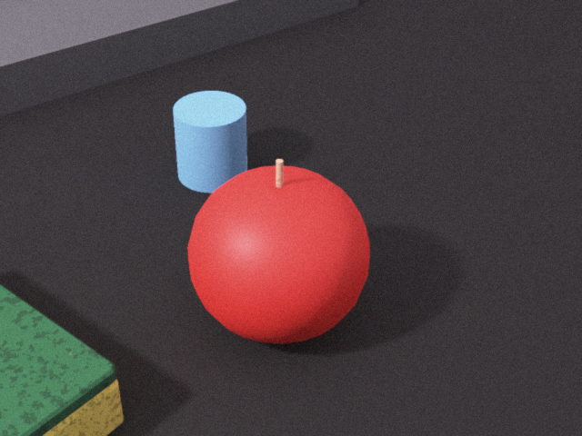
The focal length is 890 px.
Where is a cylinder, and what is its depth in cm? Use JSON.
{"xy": [210, 139], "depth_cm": 39.0}
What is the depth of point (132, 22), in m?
0.547
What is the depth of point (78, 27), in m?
0.540
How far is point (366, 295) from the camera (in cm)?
35.2
